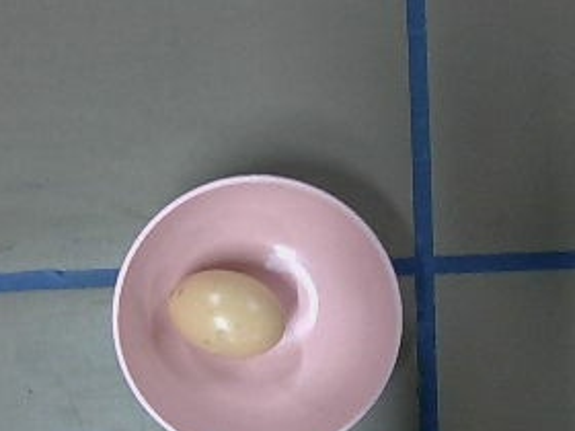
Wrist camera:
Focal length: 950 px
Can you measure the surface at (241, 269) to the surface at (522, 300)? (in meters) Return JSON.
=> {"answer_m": 0.148}
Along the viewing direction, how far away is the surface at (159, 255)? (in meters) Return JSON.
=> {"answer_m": 0.471}
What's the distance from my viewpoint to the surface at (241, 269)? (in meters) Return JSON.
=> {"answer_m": 0.495}
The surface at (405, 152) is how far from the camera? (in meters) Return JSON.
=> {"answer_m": 0.494}
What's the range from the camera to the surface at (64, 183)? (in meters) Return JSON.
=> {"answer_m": 0.504}
